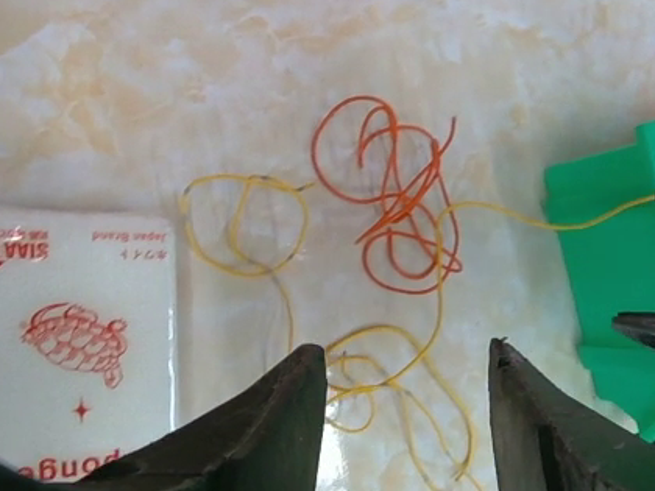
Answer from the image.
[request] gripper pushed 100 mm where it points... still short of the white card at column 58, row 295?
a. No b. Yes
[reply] a
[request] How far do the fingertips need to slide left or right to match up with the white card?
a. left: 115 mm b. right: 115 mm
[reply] a
